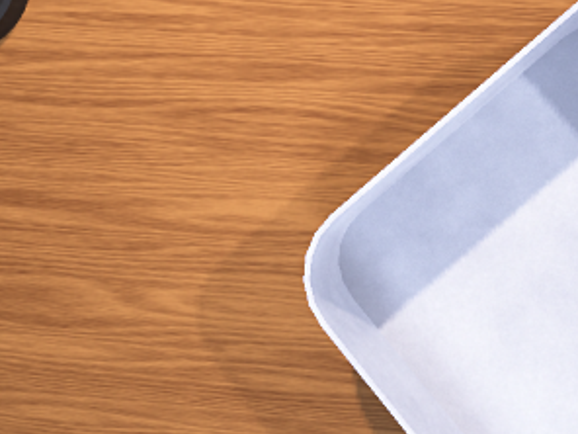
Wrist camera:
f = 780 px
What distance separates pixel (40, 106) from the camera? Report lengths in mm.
about 511 millimeters

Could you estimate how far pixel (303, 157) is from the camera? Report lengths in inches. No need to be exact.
about 19 inches

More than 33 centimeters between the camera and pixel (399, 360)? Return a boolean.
true

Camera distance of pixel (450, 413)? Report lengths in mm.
about 456 millimeters

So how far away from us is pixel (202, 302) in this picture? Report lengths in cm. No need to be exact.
about 49 centimeters

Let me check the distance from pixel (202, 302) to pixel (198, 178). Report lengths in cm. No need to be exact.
about 7 centimeters

